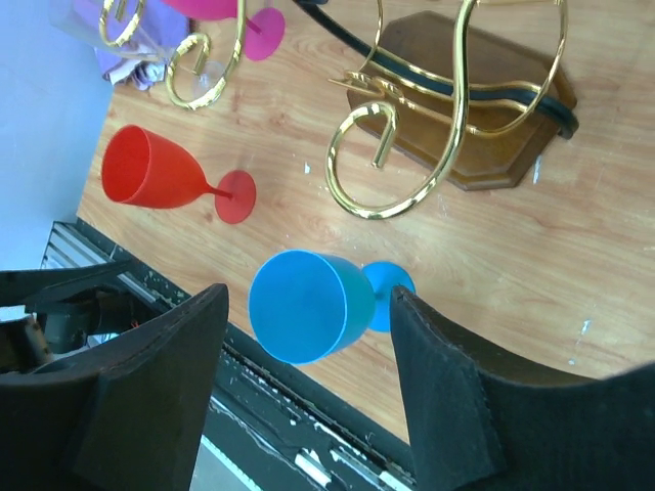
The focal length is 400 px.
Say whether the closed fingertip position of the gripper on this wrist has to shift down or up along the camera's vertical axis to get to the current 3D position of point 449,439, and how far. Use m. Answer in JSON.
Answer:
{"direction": "down", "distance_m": 0.021}

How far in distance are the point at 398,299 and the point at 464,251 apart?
0.276m

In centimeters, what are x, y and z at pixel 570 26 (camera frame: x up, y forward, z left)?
(19.7, 35.7, -22.3)

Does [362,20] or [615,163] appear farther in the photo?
[362,20]

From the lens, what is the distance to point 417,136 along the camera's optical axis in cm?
40.5

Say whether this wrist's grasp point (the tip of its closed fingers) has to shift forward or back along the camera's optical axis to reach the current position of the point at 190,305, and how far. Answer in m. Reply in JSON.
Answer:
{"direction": "back", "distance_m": 0.031}

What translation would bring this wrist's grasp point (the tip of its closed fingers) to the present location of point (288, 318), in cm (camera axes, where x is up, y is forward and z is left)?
(-4.1, 16.8, 2.3)

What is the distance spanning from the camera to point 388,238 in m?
0.429

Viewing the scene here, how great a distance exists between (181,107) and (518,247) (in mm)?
525

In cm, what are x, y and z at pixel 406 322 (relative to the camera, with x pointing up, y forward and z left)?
(-2.4, 12.0, -2.5)

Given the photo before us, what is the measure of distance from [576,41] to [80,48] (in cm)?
78.3

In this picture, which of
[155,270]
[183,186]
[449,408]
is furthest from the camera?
[155,270]

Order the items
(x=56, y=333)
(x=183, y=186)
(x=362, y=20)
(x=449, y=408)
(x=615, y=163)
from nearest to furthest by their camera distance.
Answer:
(x=449, y=408)
(x=615, y=163)
(x=183, y=186)
(x=362, y=20)
(x=56, y=333)

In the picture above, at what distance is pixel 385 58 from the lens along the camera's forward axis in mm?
410

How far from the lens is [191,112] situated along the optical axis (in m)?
0.611

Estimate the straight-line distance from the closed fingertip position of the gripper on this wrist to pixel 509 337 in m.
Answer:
0.282

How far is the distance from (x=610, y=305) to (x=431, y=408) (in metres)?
0.311

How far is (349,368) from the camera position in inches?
17.24

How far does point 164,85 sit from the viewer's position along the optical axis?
0.653 meters

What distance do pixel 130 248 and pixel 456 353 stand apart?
67.6 centimetres

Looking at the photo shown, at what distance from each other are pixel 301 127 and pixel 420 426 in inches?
17.51

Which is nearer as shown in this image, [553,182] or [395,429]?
[553,182]

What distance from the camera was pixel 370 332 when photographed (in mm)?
429

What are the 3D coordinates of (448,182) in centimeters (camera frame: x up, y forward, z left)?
(6.1, 40.1, -12.5)

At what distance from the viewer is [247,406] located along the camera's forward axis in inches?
19.90

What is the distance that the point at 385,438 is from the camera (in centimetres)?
41.7
